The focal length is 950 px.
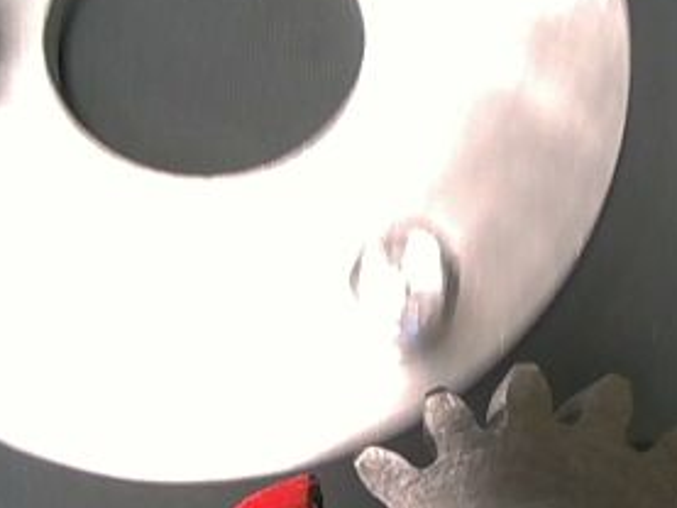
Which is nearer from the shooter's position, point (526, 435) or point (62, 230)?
point (526, 435)

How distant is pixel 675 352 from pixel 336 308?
5.4cm

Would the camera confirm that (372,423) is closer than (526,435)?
No

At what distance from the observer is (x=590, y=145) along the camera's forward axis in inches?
5.91

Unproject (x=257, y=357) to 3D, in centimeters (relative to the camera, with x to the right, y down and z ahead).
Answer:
(-1.2, 1.5, 14.3)

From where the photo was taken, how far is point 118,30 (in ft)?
0.525

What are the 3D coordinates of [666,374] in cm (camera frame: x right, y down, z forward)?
(5.2, 1.9, 14.6)

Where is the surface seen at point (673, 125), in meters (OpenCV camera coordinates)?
(0.056, -0.021, 0.155)

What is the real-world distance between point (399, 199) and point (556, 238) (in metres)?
0.025

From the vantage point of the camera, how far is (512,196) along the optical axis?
0.148 m

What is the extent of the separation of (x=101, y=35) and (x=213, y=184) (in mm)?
33

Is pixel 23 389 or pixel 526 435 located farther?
pixel 23 389

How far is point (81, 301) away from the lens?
0.145 metres

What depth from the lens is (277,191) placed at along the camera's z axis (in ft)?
0.486

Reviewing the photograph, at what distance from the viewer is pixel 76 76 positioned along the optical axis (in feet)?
0.519

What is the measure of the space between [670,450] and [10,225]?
0.342 feet

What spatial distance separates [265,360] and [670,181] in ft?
0.235

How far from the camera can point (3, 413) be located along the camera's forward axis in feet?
0.466

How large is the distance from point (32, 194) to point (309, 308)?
4.5 cm

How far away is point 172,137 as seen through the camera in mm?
155

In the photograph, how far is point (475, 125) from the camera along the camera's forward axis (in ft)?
0.494
